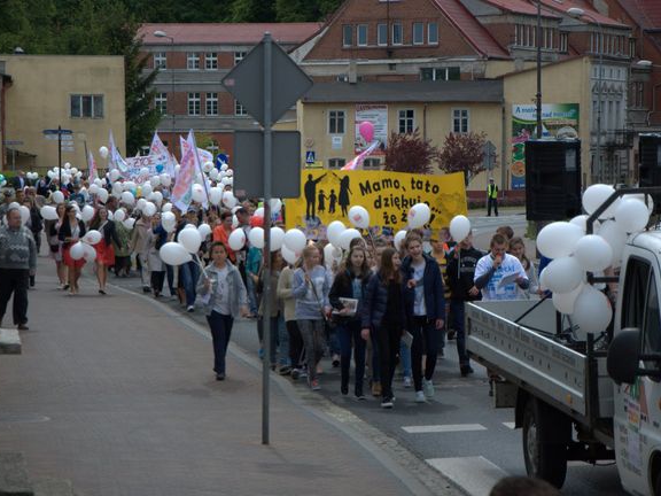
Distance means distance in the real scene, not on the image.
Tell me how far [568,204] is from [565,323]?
1.01 metres

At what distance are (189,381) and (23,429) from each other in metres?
3.81

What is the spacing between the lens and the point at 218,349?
17.0 meters

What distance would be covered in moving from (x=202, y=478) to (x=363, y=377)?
502 cm

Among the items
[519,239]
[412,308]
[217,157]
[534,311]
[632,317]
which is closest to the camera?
[632,317]

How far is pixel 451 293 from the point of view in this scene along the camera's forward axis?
1839cm

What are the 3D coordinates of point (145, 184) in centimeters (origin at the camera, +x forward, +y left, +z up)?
(3669, 440, 151)

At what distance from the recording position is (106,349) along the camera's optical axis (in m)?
19.7

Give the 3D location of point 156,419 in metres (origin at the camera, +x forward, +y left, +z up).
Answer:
(14.15, 1.59, -1.57)

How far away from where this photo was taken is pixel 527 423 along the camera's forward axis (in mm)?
11191

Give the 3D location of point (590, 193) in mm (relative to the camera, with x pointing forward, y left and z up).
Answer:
(10944, -1837, 385)

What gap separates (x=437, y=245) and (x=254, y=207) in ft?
21.8

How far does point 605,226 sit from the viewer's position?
1003 centimetres

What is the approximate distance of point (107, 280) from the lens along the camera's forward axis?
108 feet

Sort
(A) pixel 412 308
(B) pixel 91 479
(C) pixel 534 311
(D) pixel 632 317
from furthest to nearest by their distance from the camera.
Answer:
(A) pixel 412 308 > (C) pixel 534 311 > (B) pixel 91 479 > (D) pixel 632 317

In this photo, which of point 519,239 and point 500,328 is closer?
point 500,328

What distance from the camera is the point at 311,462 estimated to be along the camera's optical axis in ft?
39.4

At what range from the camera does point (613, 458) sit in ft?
35.0

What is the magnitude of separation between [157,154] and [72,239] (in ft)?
43.3

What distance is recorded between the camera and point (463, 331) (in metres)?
18.0

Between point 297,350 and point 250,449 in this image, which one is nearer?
point 250,449

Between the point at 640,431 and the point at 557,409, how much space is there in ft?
6.01

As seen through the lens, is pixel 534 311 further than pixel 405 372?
No
